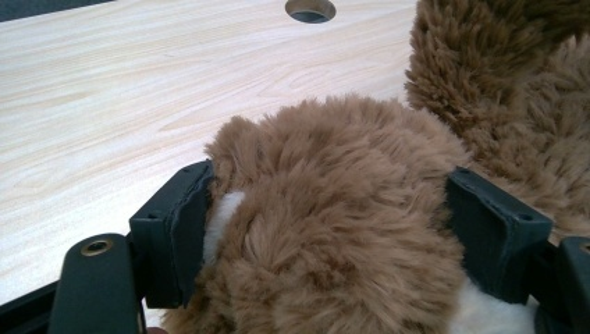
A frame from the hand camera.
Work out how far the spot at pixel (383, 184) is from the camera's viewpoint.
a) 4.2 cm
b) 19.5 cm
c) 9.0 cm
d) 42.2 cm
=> c)
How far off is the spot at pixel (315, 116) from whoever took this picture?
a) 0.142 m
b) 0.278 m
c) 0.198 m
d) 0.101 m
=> d)
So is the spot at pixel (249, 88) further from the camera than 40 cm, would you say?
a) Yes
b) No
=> b)
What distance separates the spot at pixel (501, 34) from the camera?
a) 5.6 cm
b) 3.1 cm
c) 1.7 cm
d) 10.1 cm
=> d)
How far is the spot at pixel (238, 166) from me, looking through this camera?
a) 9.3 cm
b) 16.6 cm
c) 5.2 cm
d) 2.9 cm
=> a)
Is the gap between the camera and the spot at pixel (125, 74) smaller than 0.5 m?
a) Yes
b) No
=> a)
